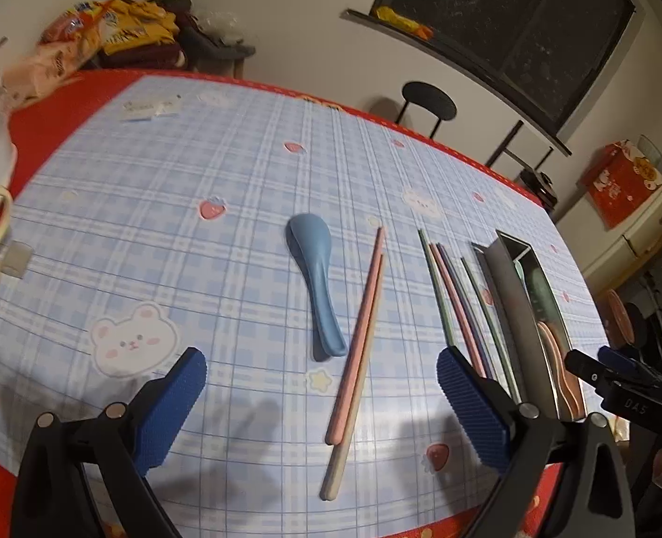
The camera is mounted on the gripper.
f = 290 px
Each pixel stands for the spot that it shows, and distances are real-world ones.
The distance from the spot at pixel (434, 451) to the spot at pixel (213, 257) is 23.9 cm.
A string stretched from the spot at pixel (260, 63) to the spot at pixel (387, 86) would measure 56.1 cm.
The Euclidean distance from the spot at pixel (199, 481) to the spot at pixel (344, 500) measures 9.4 cm.
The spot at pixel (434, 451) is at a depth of 18.7 cm.
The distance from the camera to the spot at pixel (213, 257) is 22.0 cm.
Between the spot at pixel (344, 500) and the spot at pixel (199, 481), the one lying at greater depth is the spot at pixel (344, 500).
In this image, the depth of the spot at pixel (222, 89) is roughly 40.1 cm.
